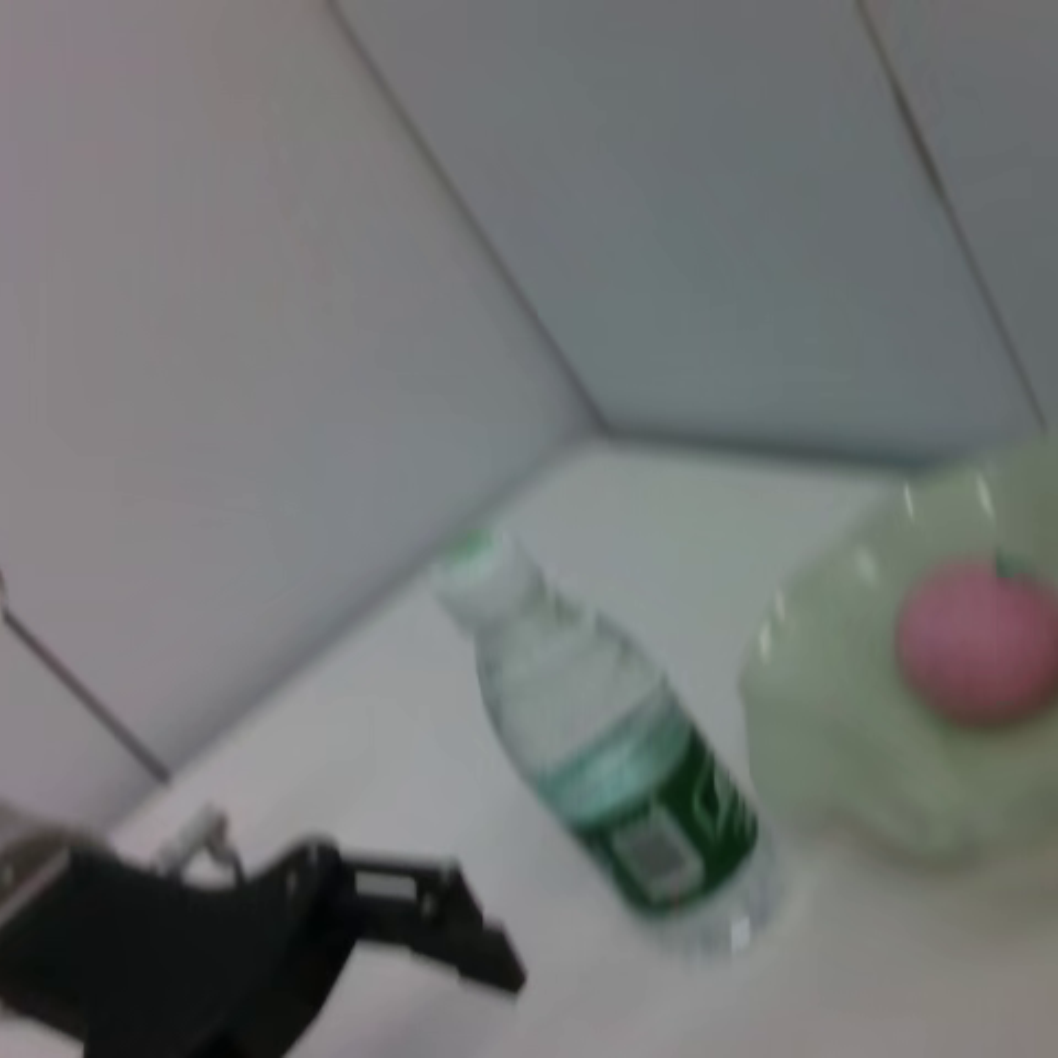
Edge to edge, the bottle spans 5.7 cm.
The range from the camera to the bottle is 43.6 cm.
